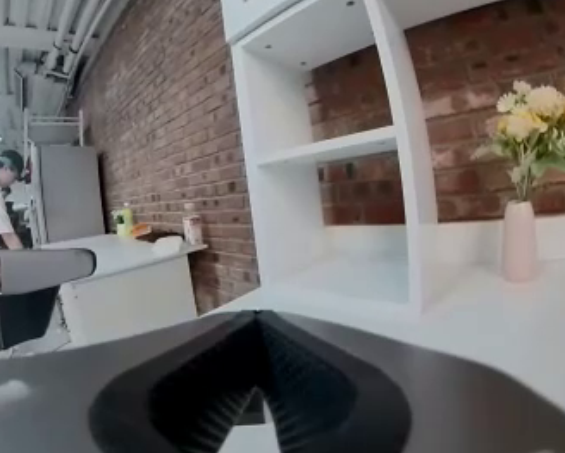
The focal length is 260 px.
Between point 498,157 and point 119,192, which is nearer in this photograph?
point 498,157

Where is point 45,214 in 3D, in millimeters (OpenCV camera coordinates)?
(-1787, -20, 1530)

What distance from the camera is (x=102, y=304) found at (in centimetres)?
74.9

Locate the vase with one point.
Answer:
(515,242)

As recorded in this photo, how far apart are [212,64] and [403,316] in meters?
1.045

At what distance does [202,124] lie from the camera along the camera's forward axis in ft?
3.263

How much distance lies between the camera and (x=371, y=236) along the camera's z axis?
1.927 ft

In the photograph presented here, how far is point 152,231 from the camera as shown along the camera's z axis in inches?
57.23

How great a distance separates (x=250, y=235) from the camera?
0.943m

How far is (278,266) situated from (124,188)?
5.328ft

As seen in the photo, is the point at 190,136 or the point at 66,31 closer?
the point at 190,136

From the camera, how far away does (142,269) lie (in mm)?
863

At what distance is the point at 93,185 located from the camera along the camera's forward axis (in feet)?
6.022

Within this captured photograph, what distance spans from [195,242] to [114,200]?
128.2 centimetres

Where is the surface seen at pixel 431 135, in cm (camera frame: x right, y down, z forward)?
(34.0, -19.4, 52.5)

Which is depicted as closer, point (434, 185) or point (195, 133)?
point (434, 185)

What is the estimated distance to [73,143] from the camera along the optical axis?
2.263 meters

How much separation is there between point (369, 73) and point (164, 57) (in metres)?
1.109
